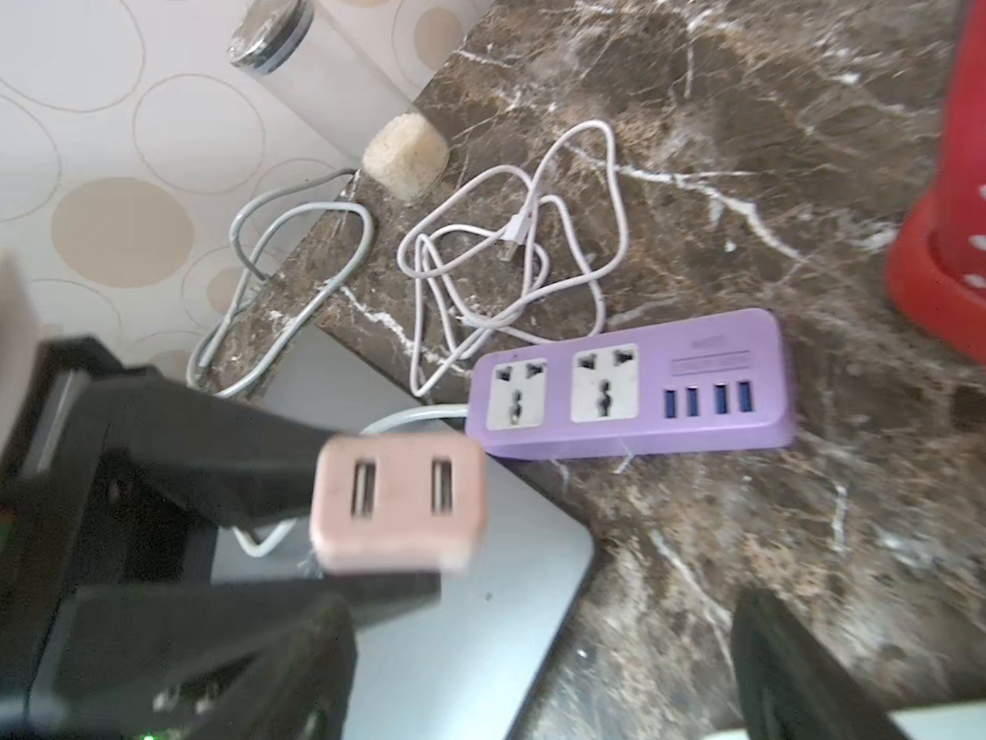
(1) what's the side-to-side gap from the fingers to the silver laptop at (450, 663)
Solution: 0.045 metres to the left to line up with the silver laptop at (450, 663).
(2) Which gripper-frame move puts the fingers right at the small bottle at (290, 45)?
Solution: 0.162 metres to the left, 0.077 metres up and 0.311 metres forward from the fingertips.
(3) Looking at the wrist camera feed, what's the up/down separation between the silver laptop at (450, 663) and the gripper's pointing line?
Solution: Target offset 0.166 metres down.
(4) how much further forward from the jaw tips to the purple power strip at (685, 386)
Solution: Something like 0.134 metres.
(5) Is the purple power strip at (685, 386) positioned to the left or right of the gripper in this frame?
Solution: Right.
